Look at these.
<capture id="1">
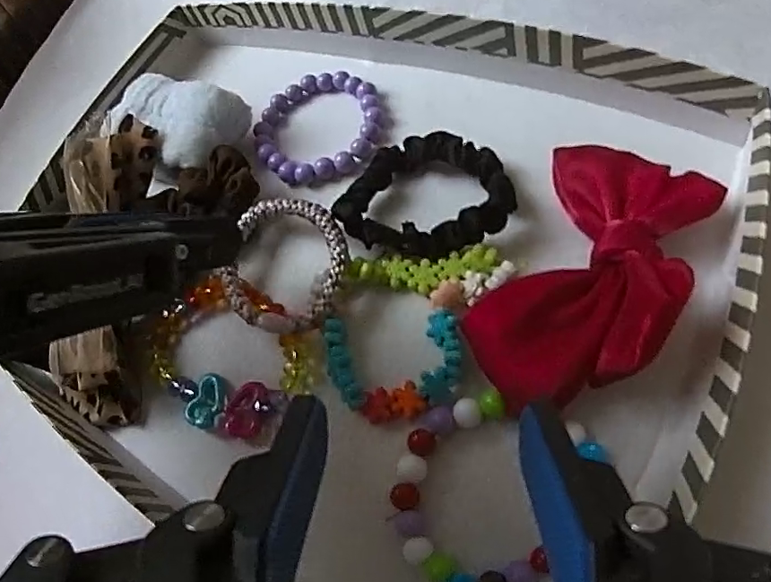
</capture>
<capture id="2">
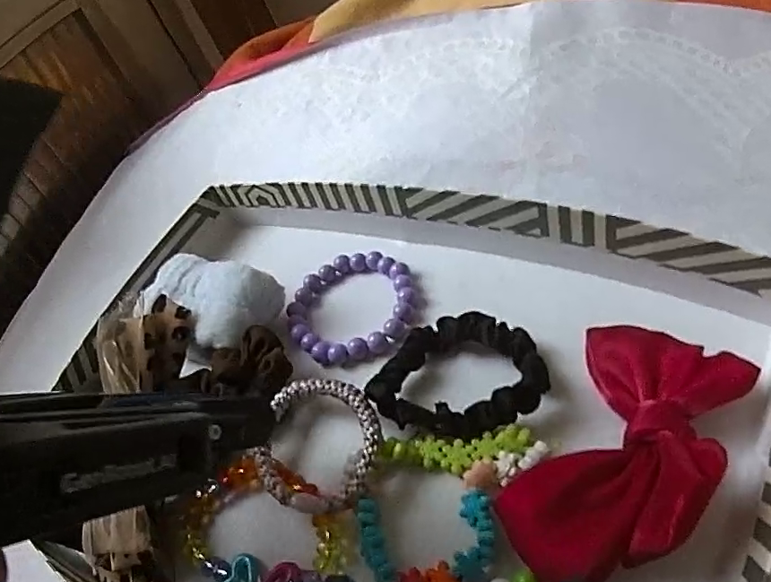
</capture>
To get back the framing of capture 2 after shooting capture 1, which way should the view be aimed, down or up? up
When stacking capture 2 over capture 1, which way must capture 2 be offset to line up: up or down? up
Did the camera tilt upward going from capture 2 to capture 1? no
